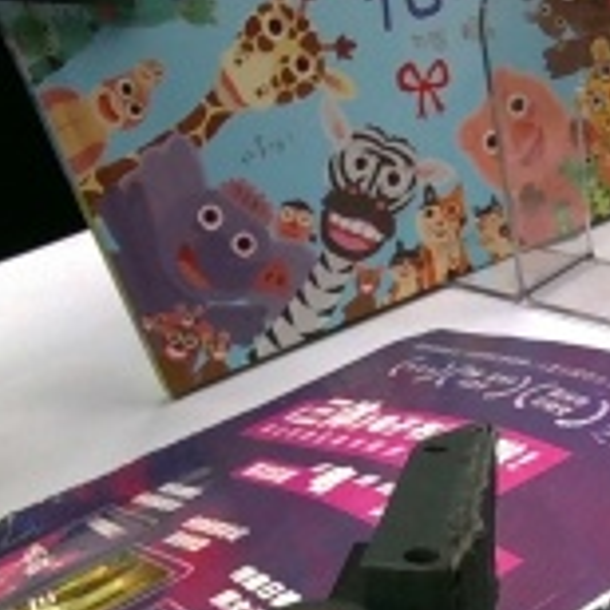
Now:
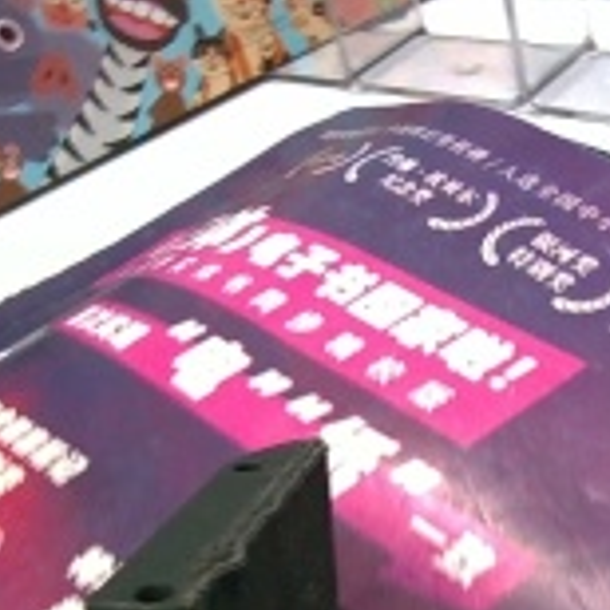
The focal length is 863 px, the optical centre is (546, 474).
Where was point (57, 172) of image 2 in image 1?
[256, 354]
